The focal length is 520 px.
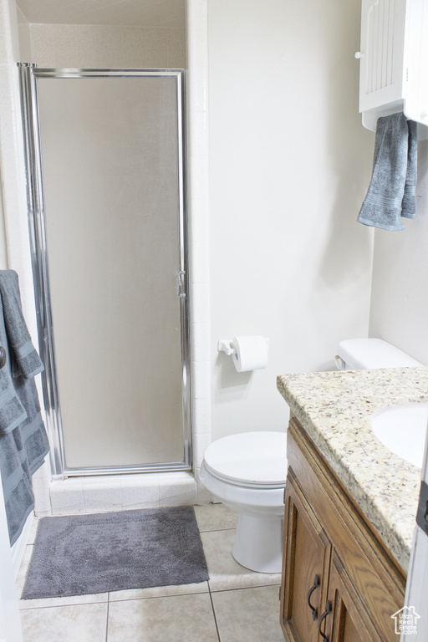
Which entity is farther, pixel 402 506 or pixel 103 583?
pixel 103 583

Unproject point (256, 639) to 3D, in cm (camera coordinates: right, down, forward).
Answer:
(13, 101, 166)

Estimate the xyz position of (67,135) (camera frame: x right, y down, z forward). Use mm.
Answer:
(-613, -778, 2186)

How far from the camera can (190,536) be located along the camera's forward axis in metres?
2.14

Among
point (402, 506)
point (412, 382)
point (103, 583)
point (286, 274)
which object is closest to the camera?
point (402, 506)

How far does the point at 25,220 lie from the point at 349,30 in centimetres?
149

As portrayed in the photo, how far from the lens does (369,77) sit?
183 cm

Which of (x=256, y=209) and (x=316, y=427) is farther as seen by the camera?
(x=256, y=209)

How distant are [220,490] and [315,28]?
1794 mm

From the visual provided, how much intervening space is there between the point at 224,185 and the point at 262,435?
3.35ft

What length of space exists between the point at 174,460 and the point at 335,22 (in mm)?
1988

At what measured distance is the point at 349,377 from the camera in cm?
141

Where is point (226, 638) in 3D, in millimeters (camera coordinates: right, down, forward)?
(41, 1009, 1663)

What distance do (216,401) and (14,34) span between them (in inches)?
66.2

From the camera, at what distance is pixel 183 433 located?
2.42 metres

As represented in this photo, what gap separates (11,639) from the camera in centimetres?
125

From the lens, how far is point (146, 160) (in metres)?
2.22

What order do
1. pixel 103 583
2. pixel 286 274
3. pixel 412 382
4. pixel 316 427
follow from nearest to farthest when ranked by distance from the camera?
1. pixel 316 427
2. pixel 412 382
3. pixel 103 583
4. pixel 286 274

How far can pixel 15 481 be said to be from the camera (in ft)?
5.75

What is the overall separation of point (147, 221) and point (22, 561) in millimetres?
1455

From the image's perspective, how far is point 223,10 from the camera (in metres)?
2.00

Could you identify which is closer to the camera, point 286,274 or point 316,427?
point 316,427

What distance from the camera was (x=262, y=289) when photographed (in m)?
2.24
